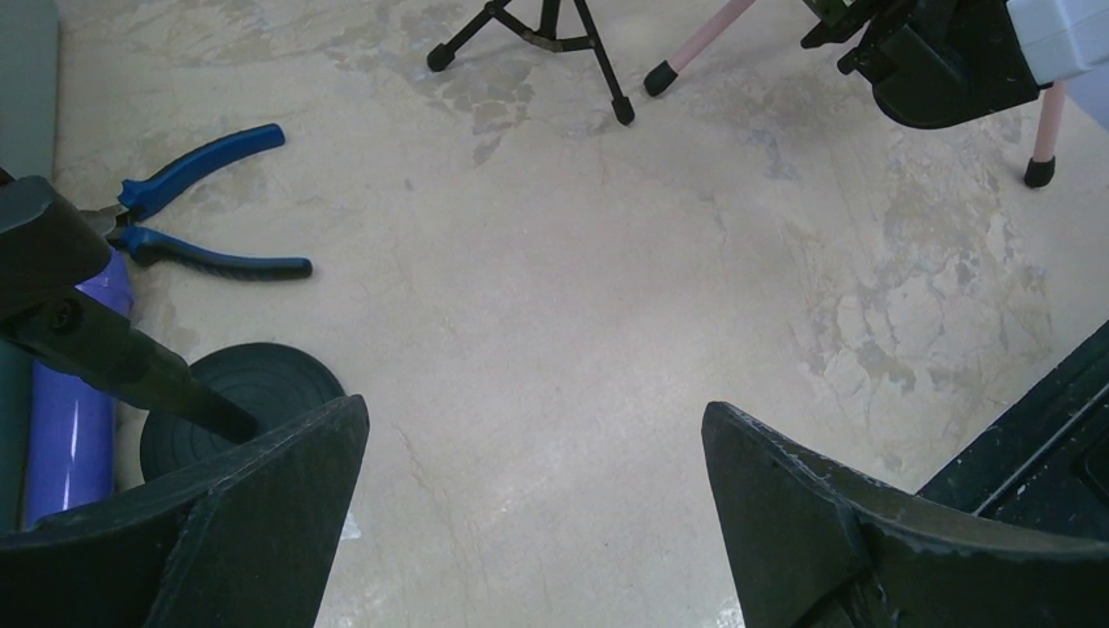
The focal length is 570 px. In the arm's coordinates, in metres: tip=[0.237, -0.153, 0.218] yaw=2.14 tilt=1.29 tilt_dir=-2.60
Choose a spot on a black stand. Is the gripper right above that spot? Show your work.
Black stand: pixel (540, 38)
Spot straight below the gripper: (503, 509)
Offset right in the picture ≈ 0.010 m
Offset up in the picture ≈ 0.362 m
Picture right, in the arm's axes = (cos(yaw), sin(yaw)) = (cos(2.14), sin(2.14)) = (-0.539, 0.842)
Picture up, in the arm's axes = (-sin(yaw), cos(yaw)) = (-0.842, -0.539)
Move = offset right * picture right + offset up * picture up = 0.010 * (-0.539, 0.842) + 0.362 * (-0.842, -0.539) = (-0.310, -0.187) m
New position = tip + move = (0.237, -0.153) + (-0.310, -0.187) = (-0.073, -0.340) m
Length of the move = sqrt((-0.310)^2 + (-0.187)^2) = 0.362 m
Lined up (within 0.02 m)? 0.362 >= 0.02, so no
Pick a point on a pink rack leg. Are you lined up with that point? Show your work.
Pink rack leg: pixel (659, 77)
Spot straight below the gripper: (503, 509)
Offset right in the picture ≈ 0.110 m
Offset up in the picture ≈ 0.339 m
Picture right, in the arm's axes = (cos(yaw), sin(yaw)) = (cos(2.14), sin(2.14)) = (-0.539, 0.842)
Picture up, in the arm's axes = (-sin(yaw), cos(yaw)) = (-0.842, -0.539)
Move = offset right * picture right + offset up * picture up = 0.110 * (-0.539, 0.842) + 0.339 * (-0.842, -0.539) = (-0.345, -0.090) m
New position = tip + move = (0.237, -0.153) + (-0.345, -0.090) = (-0.108, -0.243) m
Length of the move = sqrt((-0.345)^2 + (-0.090)^2) = 0.357 m
Lined up (within 0.02 m)? 0.357 >= 0.02, so no
